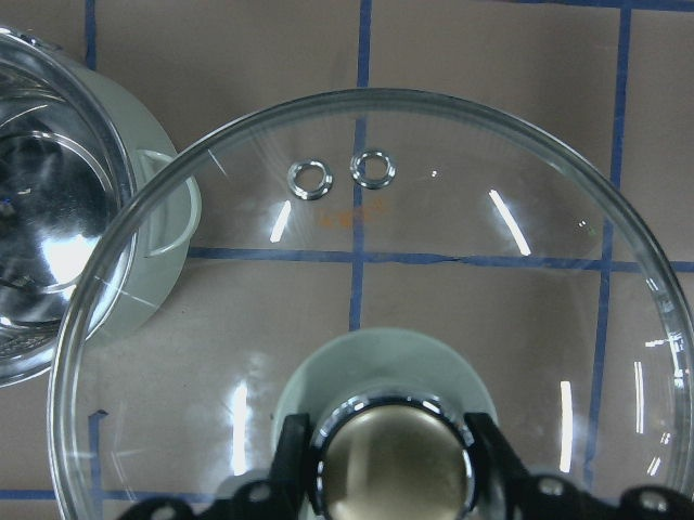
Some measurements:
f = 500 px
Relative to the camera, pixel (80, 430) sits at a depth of 19 centimetres.
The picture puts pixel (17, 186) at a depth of 41 centimetres.
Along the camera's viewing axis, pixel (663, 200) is 46 centimetres out.
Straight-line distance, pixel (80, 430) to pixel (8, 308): 29 centimetres.
